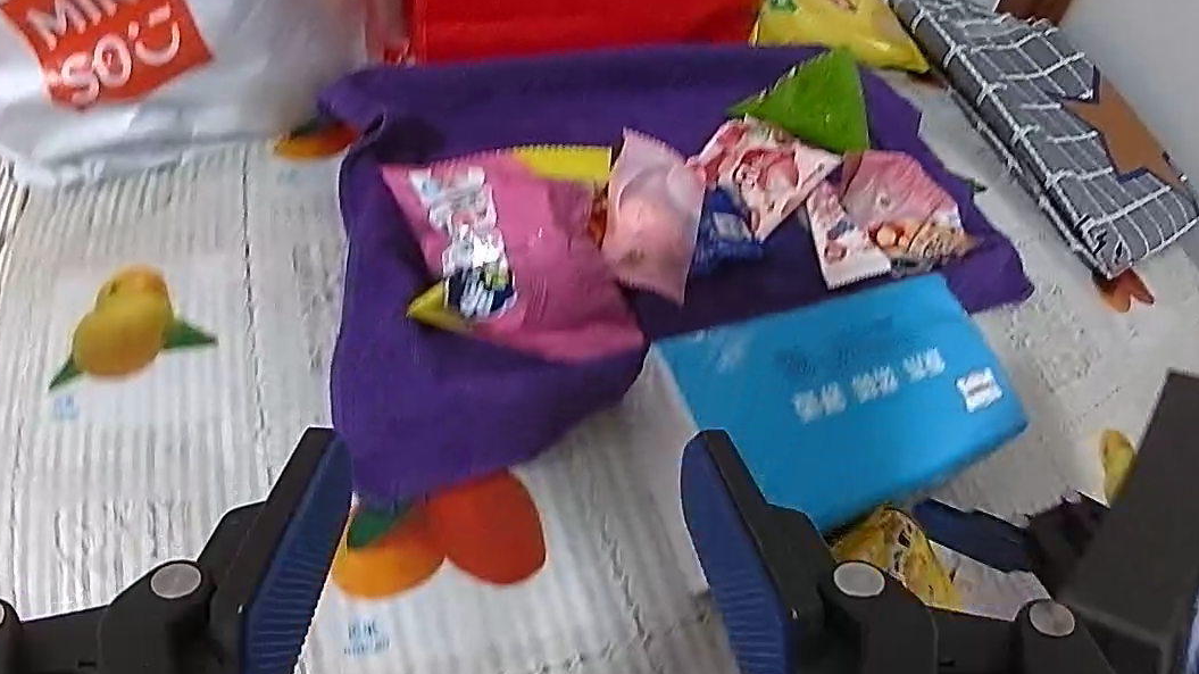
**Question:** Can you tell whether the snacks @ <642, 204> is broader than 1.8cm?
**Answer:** Yes.

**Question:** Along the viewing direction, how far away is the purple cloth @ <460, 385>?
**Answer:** 25.2cm.

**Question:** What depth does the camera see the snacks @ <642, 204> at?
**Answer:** 31.1cm.

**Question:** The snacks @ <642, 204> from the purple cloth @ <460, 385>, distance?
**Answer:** 12.0cm.

